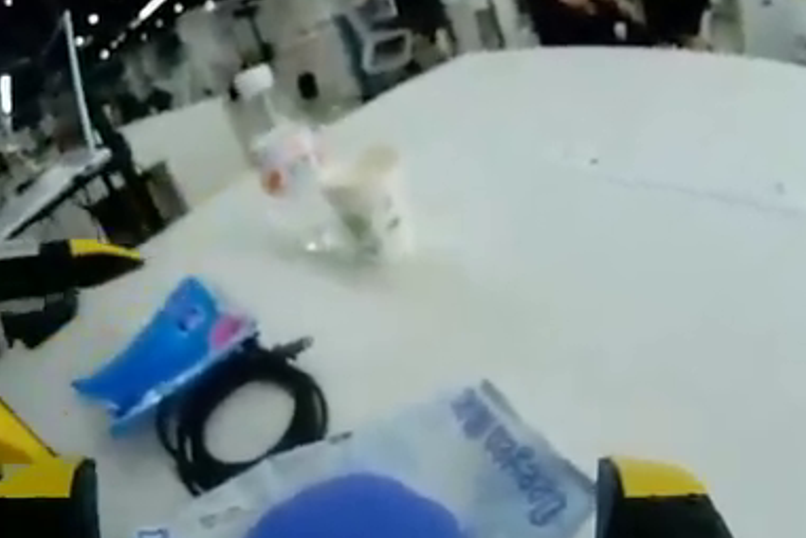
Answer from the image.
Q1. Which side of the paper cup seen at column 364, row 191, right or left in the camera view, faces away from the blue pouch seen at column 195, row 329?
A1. Right.

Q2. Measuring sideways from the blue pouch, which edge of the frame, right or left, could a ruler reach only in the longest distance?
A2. Right.

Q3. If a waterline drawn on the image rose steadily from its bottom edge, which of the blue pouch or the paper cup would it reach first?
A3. The blue pouch.

